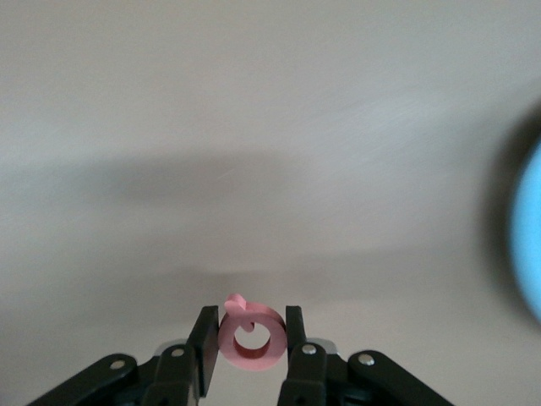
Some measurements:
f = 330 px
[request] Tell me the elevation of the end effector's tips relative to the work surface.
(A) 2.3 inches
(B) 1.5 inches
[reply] A
